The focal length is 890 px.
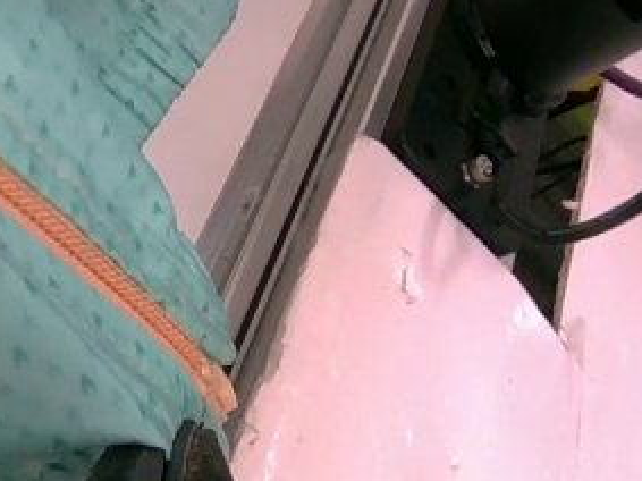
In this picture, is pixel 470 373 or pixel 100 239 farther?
pixel 470 373

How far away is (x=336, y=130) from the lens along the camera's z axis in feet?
1.041

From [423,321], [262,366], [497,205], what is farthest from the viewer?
[497,205]

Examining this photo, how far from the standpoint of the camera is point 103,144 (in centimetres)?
15.4

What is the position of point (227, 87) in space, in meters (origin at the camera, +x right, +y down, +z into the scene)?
(-0.030, -0.048, 0.289)

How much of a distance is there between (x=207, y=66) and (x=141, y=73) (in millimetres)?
63

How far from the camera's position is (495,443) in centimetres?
31.3

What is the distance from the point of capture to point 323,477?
0.251 m

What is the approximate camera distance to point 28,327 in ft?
0.399

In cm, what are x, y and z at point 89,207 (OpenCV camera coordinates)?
(-3.8, -0.5, 14.3)

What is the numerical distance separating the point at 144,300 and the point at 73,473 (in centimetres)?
3.1

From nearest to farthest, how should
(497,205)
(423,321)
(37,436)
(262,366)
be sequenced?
(37,436)
(262,366)
(423,321)
(497,205)

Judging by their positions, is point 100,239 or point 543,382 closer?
point 100,239

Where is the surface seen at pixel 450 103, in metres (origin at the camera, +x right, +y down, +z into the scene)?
(0.048, -0.051, 0.355)

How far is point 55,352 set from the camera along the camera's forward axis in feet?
0.402

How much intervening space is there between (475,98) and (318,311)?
135mm

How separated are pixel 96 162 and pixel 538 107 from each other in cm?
27.3

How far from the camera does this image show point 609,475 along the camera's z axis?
0.359m

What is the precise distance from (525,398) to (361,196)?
9.9 centimetres

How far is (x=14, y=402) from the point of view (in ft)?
0.391

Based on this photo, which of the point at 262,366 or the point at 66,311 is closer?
the point at 66,311

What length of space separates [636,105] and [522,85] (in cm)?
15.1

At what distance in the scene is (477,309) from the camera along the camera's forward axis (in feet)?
1.086
